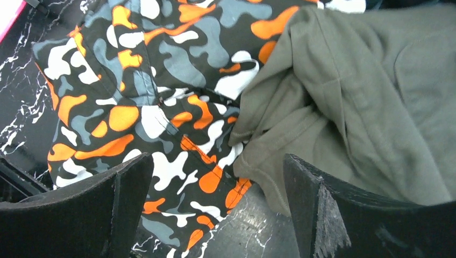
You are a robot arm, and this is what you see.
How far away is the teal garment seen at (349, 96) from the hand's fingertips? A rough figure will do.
112 millimeters

